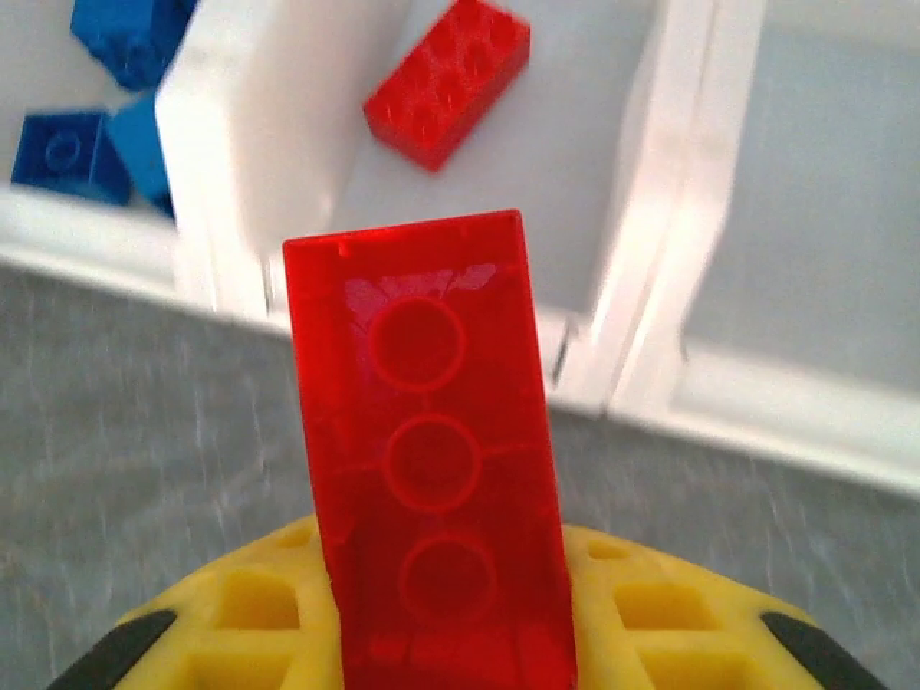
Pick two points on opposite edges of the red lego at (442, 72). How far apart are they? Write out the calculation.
Physical size ≈ 3.4 cm
Opposite edges: (414, 49), (487, 110)
Size in the image = √((487 - 414)² + (110 - 49)²) = 95 px
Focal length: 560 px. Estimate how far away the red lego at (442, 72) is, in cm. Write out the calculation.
Depth = focal length · physical size / size in the image = 560 · 3.4 / 95 = 20.0 cm
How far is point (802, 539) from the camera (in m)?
0.176
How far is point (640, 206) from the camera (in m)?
0.125
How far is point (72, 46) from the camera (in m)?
0.247
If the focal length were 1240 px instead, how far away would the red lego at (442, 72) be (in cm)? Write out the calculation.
Depth = focal length · physical size / size in the image = 1240 · 3.4 / 95 = 44.4 cm
